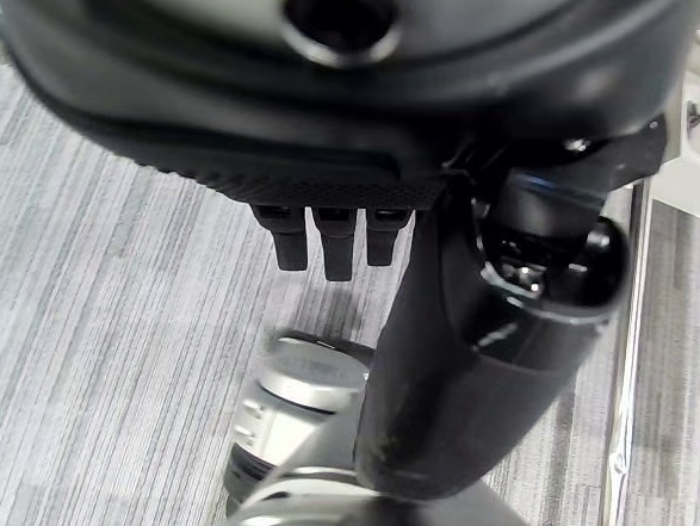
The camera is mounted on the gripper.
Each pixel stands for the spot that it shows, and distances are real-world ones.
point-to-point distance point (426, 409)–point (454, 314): 25 millimeters.
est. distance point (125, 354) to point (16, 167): 324 millimeters.
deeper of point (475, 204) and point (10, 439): Point (10, 439).
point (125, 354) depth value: 568 millimeters.
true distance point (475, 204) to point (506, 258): 10 millimeters.
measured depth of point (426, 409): 75 millimeters.
